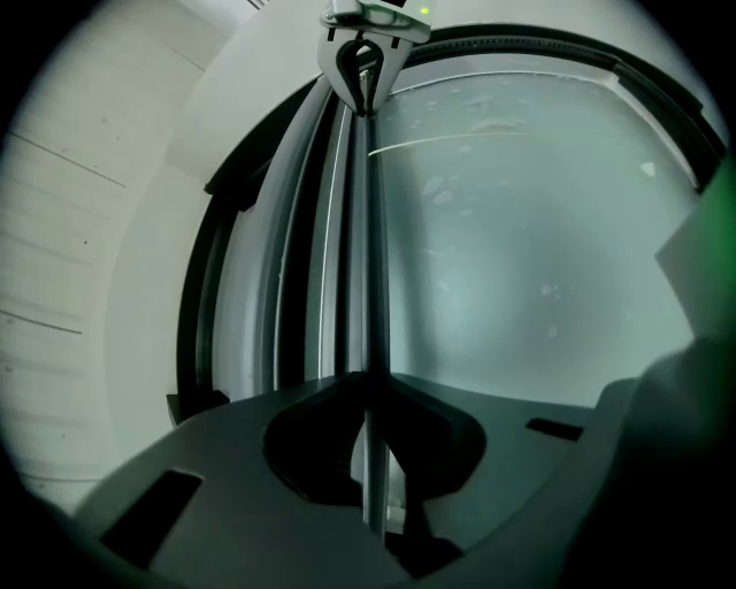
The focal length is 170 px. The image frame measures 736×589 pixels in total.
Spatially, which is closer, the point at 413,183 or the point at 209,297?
the point at 413,183

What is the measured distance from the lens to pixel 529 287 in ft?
0.38

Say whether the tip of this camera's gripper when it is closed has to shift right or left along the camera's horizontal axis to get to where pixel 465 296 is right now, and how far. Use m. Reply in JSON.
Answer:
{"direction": "right", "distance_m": 0.077}

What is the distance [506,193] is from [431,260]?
111 millimetres

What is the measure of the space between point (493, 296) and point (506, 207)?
0.09 meters

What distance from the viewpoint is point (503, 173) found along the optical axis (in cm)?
14.0

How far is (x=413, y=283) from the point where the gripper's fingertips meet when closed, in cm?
9.0

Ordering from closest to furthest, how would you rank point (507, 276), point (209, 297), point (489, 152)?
point (507, 276), point (489, 152), point (209, 297)

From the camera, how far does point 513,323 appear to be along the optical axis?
0.12 meters

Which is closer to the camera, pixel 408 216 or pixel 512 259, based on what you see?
pixel 512 259

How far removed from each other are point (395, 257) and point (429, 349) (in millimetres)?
97

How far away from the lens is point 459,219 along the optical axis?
0.16m

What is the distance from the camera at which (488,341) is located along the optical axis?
0.409 ft

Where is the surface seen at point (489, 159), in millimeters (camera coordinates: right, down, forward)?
(143, -157, 150)

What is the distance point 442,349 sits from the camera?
140 mm

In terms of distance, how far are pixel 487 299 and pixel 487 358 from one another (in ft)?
0.16

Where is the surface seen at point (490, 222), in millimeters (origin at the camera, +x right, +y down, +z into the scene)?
(118, -67, 141)

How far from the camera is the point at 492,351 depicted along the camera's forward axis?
121mm

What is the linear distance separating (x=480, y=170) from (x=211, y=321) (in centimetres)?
89.0

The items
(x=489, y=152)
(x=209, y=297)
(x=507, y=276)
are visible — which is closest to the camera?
(x=507, y=276)

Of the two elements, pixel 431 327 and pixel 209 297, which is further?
pixel 209 297

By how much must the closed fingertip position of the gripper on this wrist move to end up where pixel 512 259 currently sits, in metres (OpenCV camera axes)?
(0.120, -0.083, 0.017)

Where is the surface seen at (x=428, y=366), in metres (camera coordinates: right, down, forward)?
(0.053, 0.066, 0.142)

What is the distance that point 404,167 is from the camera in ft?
0.65

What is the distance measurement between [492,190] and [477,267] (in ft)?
0.30

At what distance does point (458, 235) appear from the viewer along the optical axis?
0.503 feet
